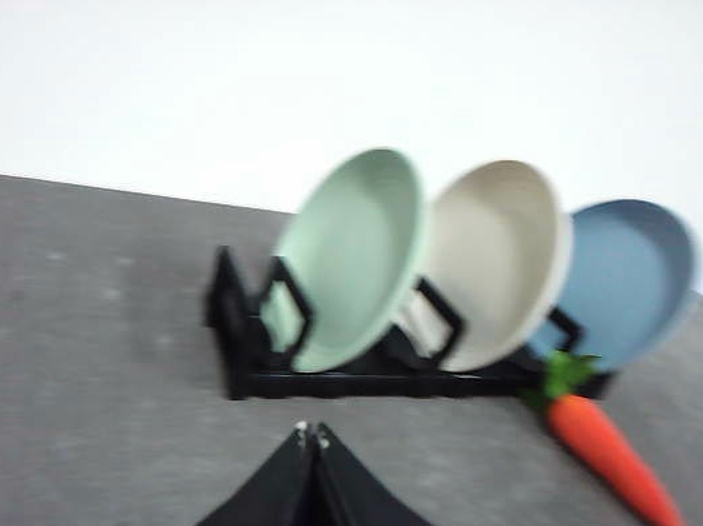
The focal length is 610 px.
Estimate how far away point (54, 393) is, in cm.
43.5
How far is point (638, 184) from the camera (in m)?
1.049
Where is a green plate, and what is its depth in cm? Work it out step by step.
Pixel: (352, 258)
Edges: (291, 368), (401, 154)
Size in pixels = √((401 - 291)² + (368 - 154)²) = 241 px
True size ≈ 19.9 cm
Distance = focal length · true size / size in pixels = 610 · 19.9 / 241 = 50.4 cm
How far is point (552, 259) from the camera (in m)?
0.508
